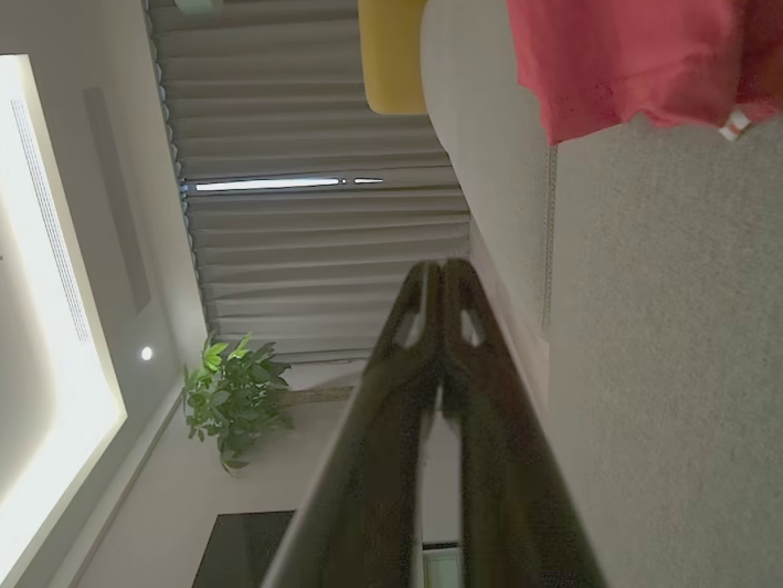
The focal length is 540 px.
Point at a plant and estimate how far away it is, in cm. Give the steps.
Location: (236, 387)
Endpoints: (187, 407), (280, 402)
Apparent size = sqrt((280 - 187)^2 + (407 - 402)^2) = 93 px
Actual size ≈ 55.8 cm
Depth = focal length * actual size / apparent size = 540 * 55.8 / 93 = 324.0 cm
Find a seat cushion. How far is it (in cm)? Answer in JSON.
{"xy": [510, 216], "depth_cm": 67.3}
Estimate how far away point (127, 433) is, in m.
3.453
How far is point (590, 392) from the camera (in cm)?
31.4
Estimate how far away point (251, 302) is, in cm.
409.6
